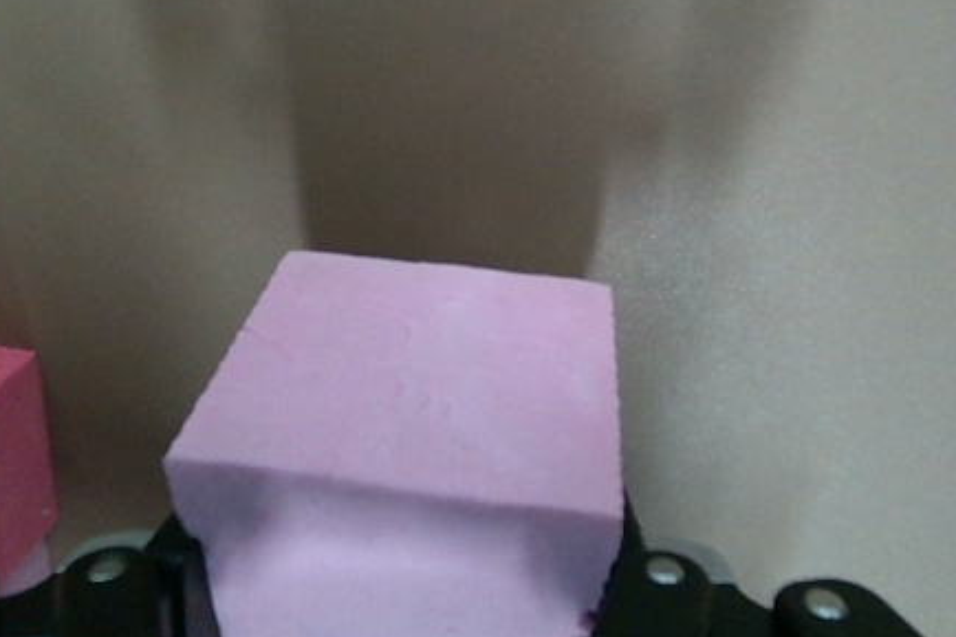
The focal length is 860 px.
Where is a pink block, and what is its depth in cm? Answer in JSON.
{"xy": [393, 466], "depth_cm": 11.8}
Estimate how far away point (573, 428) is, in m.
0.126
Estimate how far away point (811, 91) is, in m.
0.180
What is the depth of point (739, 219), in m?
0.192
